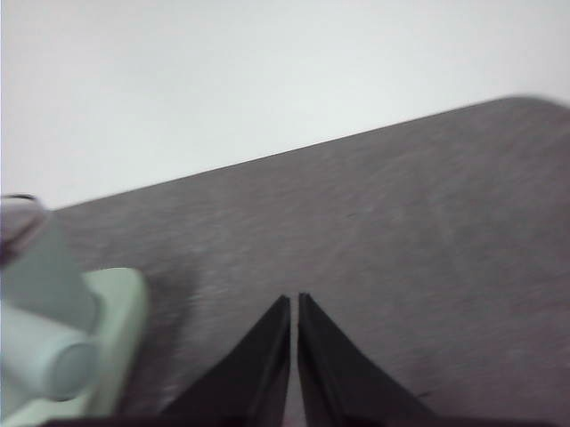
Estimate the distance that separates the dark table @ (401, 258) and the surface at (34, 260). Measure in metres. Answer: 0.291 m
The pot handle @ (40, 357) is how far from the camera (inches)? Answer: 7.0 in
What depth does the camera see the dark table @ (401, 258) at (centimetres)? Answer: 37.7 cm
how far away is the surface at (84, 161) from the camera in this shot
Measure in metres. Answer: 0.727 m
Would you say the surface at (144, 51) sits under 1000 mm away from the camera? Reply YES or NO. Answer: YES
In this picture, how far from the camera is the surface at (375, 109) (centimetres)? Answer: 70.7 cm
